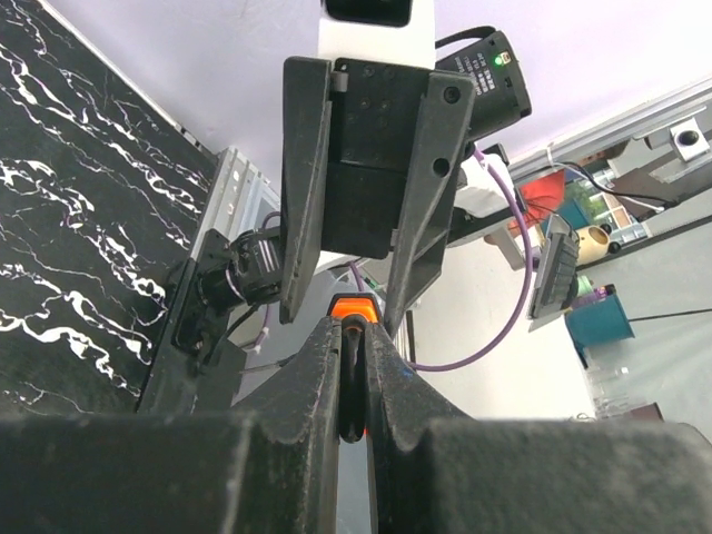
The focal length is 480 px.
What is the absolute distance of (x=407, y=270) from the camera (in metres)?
0.200

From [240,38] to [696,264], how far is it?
2.895 metres

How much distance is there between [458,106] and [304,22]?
1.731 feet

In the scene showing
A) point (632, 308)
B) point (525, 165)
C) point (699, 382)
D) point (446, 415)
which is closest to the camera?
point (446, 415)

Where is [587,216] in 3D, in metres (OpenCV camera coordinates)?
(1.533, -0.334, 3.155)

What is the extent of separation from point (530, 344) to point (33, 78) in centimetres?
250.0

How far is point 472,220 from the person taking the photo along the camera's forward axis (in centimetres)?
58.0

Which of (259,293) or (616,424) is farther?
(259,293)

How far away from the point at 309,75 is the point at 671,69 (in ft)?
2.346

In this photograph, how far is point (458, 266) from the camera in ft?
10.024

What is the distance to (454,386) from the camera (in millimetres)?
2647

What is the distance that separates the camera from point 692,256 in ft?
8.853

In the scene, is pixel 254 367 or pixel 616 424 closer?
pixel 616 424

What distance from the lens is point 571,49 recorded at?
0.680 m

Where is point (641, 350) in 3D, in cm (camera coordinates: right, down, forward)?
(154.3, 45.4, 256.3)

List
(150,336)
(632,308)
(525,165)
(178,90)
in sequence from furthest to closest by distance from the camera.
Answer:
(632,308)
(525,165)
(178,90)
(150,336)

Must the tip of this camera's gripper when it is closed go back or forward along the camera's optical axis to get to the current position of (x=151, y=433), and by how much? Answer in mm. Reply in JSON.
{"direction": "back", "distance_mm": 117}

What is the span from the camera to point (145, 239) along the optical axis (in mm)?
596

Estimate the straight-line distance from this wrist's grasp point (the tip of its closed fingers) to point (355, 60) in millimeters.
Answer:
141

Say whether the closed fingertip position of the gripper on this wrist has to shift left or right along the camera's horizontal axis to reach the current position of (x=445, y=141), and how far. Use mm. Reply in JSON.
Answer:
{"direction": "right", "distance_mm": 41}

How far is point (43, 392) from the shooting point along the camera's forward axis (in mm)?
430

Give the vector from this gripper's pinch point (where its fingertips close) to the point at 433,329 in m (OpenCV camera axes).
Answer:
(0.471, 0.363, 2.767)

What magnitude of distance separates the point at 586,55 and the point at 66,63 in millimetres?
699

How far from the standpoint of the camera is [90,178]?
0.561m

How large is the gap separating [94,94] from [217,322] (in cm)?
33.0

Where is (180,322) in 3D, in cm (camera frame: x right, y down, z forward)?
(-21.3, 6.7, 58.6)

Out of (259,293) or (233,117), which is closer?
(259,293)
